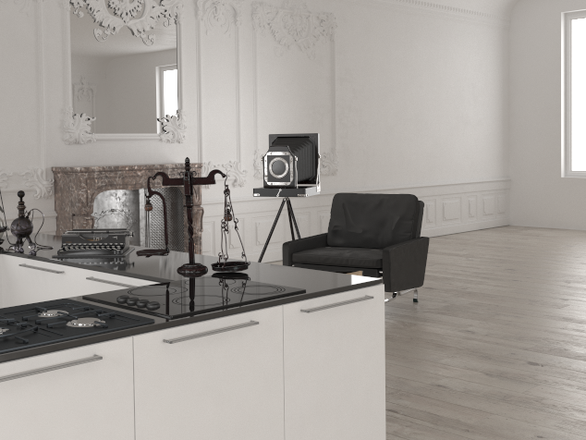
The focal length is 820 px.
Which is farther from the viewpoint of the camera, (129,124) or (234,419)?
(129,124)

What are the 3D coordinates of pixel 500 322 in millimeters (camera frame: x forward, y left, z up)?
(6611, -1615, -794)

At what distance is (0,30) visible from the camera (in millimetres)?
7173

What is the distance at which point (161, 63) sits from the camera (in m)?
8.55

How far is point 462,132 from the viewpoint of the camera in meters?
13.0

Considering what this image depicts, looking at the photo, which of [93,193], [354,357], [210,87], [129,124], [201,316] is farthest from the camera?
[210,87]

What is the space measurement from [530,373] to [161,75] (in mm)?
5063

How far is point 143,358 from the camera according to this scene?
2.40 m

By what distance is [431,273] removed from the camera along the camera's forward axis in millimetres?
9056

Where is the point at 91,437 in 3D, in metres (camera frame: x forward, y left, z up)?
(2.28, 0.56, -0.61)

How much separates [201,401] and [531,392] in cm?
277

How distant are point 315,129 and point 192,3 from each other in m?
2.45

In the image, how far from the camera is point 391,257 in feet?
21.5

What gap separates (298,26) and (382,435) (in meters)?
7.49

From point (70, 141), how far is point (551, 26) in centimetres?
874

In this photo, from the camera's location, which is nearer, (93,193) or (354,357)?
(354,357)

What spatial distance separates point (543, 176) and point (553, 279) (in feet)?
17.8

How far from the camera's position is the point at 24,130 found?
7413 millimetres

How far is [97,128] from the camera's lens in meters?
8.01

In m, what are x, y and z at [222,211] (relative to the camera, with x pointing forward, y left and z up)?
(9.28, 0.81, 0.10)

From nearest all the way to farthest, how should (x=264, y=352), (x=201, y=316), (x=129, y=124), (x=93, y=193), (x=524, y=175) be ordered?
(x=201, y=316) < (x=264, y=352) < (x=93, y=193) < (x=129, y=124) < (x=524, y=175)

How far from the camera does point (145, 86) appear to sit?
8.42m

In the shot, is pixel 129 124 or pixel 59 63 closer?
pixel 59 63
